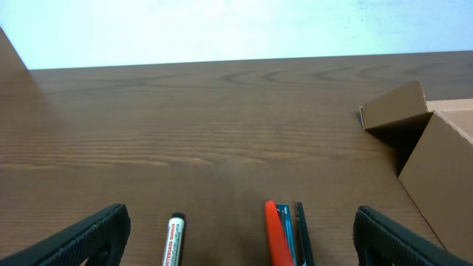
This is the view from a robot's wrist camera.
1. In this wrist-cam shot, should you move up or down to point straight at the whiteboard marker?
down
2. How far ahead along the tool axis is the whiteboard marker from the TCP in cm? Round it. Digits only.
9
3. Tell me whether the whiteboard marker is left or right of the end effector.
left
